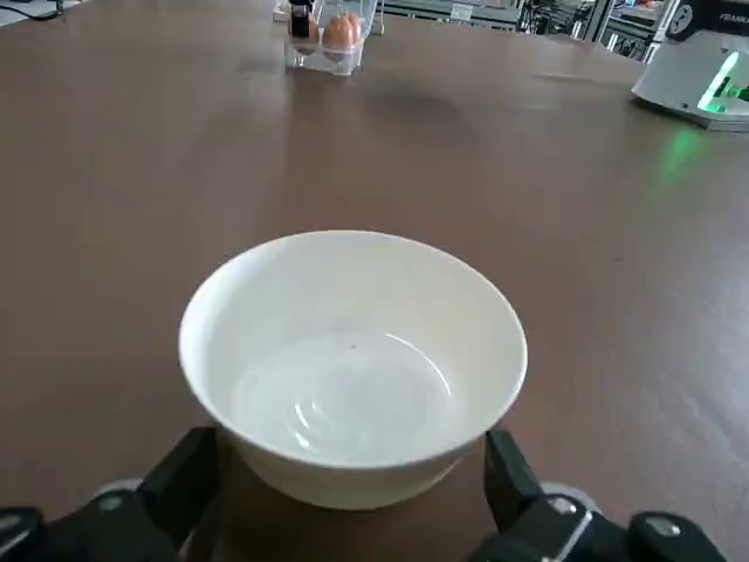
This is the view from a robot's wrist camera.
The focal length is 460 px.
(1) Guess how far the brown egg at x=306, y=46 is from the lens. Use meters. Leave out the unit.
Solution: 0.618
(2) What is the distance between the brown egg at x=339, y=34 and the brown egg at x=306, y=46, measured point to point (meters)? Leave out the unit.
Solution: 0.050
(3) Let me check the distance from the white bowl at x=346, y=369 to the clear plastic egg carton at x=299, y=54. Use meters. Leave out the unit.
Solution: 0.572
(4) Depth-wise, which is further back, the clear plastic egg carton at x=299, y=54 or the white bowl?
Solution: clear plastic egg carton
